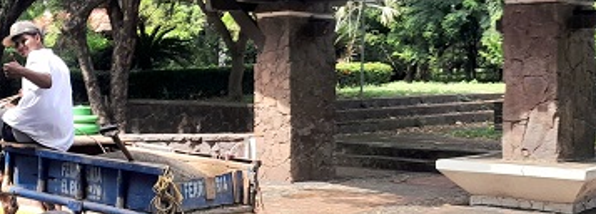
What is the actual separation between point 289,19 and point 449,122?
10450 mm

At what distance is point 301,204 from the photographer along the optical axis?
13486 millimetres

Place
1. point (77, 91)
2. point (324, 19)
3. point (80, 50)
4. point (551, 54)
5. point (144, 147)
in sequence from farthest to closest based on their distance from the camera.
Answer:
point (77, 91)
point (80, 50)
point (324, 19)
point (551, 54)
point (144, 147)

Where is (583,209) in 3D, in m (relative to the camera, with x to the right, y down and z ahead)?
(3.06, 1.11, 12.65)

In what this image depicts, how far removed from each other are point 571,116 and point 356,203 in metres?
2.62

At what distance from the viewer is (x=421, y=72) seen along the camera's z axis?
42473 mm

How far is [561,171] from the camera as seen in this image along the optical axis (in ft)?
40.2

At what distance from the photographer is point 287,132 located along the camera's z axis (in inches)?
606

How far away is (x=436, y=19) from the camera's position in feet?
122

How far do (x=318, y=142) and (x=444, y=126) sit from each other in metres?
9.25

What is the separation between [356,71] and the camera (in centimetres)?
3670

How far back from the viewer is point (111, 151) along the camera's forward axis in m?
9.17

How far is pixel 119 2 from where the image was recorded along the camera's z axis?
72.8 feet

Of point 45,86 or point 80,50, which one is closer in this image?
point 45,86

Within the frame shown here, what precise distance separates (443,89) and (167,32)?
9.23 meters

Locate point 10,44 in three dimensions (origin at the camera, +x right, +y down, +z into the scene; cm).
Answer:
(-226, -50, 894)

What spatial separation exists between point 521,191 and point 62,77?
19.7 ft

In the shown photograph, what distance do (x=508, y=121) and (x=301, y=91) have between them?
10.5 feet

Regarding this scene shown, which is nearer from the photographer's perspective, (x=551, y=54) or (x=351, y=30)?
(x=551, y=54)

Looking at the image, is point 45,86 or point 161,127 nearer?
point 45,86

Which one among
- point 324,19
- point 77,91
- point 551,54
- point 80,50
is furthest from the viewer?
point 77,91

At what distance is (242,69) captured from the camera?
27.2 meters

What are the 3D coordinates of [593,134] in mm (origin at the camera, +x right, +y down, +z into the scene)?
(3389, 321, 13569)
